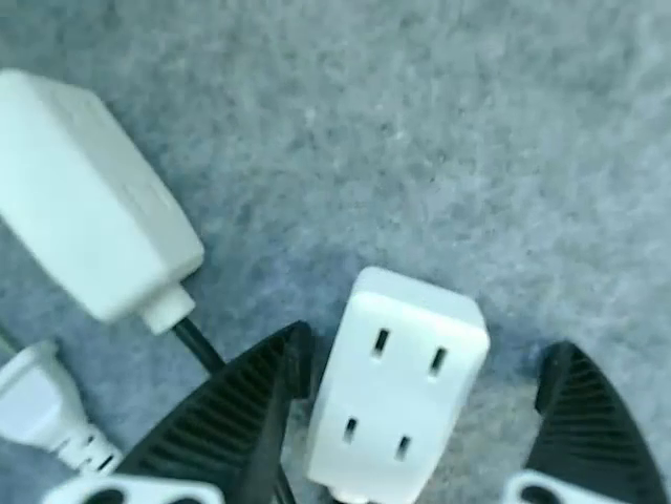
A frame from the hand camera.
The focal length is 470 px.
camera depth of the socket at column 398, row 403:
9.7 centimeters
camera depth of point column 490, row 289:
10.9 centimeters
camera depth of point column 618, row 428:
8.6 centimeters
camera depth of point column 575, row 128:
10.1 centimeters
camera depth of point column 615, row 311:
10.7 centimeters
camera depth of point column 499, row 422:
11.5 centimeters
